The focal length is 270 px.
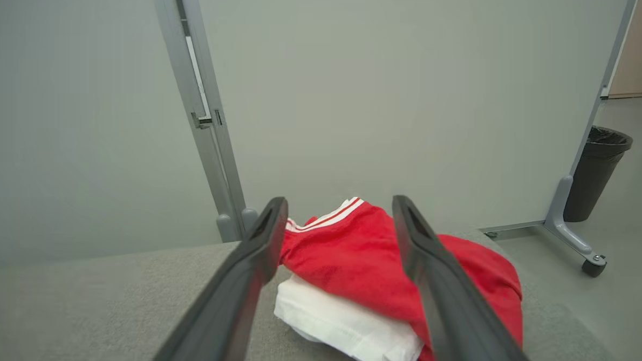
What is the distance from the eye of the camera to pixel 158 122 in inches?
21.39

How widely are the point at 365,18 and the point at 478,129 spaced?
36.0 centimetres

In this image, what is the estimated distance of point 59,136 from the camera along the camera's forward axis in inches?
21.01

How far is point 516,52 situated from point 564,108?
21.2 centimetres

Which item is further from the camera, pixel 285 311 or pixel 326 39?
pixel 326 39

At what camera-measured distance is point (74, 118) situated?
1.711 feet

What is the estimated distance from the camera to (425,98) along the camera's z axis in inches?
22.16

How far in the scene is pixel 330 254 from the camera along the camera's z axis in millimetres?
237

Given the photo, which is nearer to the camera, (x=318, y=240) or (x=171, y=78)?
(x=318, y=240)

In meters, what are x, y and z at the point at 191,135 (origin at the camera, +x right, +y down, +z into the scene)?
(-0.269, -0.094, 0.562)

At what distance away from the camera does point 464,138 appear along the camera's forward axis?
0.615 meters

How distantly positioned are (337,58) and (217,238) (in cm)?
51.1

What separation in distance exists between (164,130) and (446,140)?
24.28 inches

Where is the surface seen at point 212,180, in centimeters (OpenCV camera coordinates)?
(-24.4, 0.0, 61.0)

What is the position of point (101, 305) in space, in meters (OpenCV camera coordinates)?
(-0.239, 0.137, 0.288)

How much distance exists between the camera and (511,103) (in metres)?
0.583

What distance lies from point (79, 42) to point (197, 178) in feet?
1.041

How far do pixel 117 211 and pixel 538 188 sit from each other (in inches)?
42.68

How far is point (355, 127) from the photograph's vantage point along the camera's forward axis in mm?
579

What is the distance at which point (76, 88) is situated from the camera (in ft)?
1.636

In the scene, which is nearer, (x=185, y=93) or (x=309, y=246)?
(x=309, y=246)
